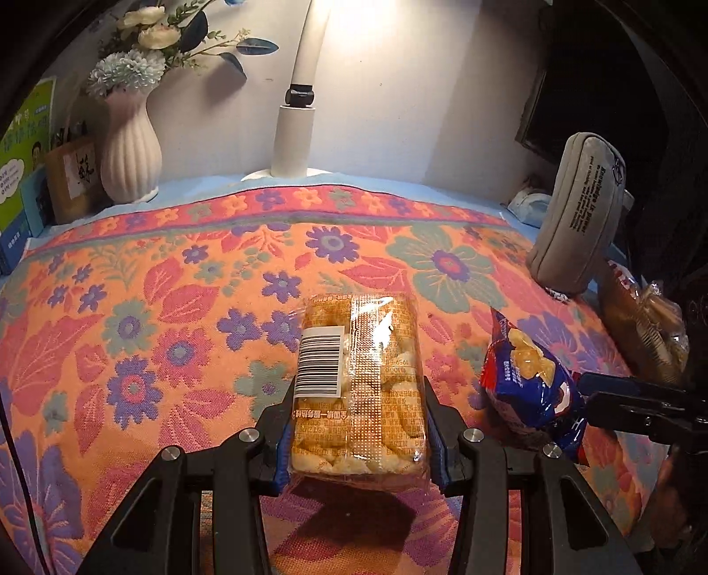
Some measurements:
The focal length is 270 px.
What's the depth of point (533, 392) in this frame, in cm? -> About 11.6 cm
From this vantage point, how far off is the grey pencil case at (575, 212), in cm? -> About 21.6 cm
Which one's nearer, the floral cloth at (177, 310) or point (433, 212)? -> The floral cloth at (177, 310)
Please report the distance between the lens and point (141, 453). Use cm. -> About 8.9 cm
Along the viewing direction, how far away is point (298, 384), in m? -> About 0.092 m
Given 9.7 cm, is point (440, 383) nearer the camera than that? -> No
